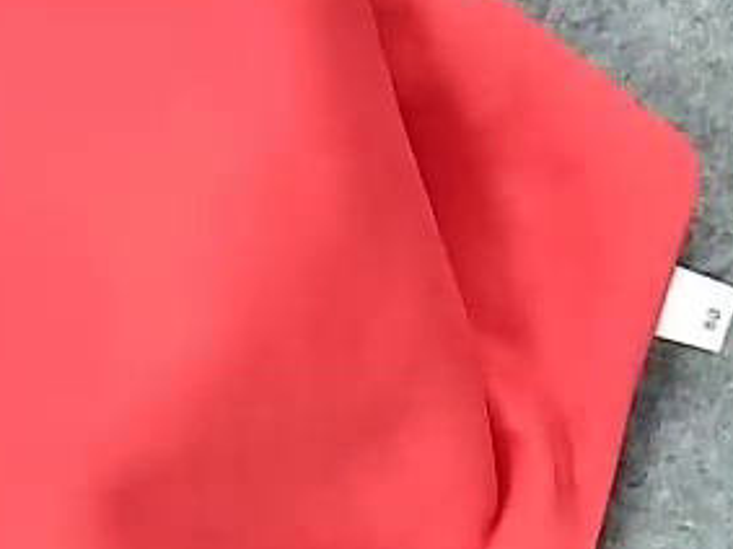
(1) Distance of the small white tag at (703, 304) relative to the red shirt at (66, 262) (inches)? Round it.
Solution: 5 in
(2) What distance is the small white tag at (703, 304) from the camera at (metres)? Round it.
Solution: 0.25 m
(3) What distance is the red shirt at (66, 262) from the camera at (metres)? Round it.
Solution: 0.19 m
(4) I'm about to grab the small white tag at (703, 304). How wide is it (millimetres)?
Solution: 15 mm
